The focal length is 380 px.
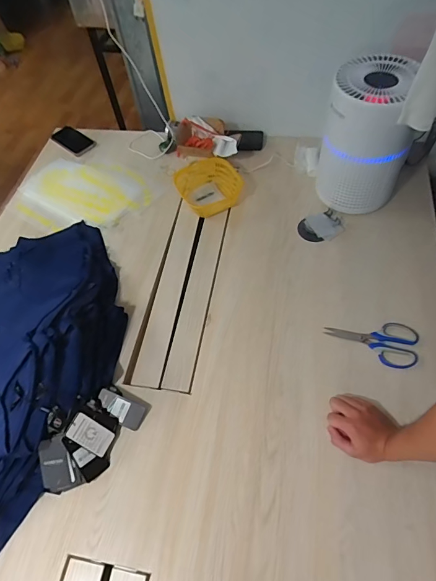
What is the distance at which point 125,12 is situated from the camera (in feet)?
3.67

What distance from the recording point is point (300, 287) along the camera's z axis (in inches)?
35.65

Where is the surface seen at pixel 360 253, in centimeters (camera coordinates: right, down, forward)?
(36.0, -9.3, 96.1)

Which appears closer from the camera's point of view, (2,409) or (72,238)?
(2,409)

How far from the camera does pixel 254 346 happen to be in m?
0.80

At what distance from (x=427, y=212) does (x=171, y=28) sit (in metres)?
0.83

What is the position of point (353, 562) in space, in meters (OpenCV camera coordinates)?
(0.218, 0.436, 0.610)

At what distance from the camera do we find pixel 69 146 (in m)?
1.24

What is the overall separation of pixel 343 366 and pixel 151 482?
43.2cm

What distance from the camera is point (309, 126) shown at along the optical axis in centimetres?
147.9

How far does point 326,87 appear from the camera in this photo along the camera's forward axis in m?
1.22

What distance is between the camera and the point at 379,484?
661mm

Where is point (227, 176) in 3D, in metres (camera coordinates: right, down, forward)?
(0.026, -0.314, 1.046)

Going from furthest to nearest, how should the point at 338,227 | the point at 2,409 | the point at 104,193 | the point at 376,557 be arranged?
the point at 104,193 > the point at 338,227 > the point at 2,409 > the point at 376,557

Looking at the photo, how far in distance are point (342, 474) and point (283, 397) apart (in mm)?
165

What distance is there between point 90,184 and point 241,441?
82.7cm

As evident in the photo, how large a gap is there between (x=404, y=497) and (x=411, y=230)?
644 mm

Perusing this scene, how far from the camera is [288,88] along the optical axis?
1246mm

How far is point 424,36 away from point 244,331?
762mm

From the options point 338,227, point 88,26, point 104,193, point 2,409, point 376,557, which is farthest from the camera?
point 88,26

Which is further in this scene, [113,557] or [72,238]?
[72,238]

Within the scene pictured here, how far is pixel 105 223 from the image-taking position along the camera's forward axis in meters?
1.04

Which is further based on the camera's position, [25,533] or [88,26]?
[88,26]
